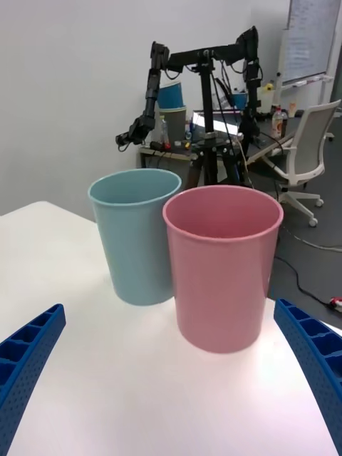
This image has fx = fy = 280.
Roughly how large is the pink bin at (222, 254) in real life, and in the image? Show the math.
Real size ≈ 26.1 cm
Opposite edges: (219, 185), (240, 348)
Size in the image = √((240 − 219)² + (348 − 185)²) = 164 px
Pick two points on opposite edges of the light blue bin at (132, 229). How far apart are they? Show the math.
Real size ≈ 26.1 cm
Opposite edges: (126, 302), (135, 169)
Size in the image = √((135 − 126)² + (302 − 169)²) = 133 px
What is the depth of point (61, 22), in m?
1.360
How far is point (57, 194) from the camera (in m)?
1.606
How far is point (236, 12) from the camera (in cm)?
243.4
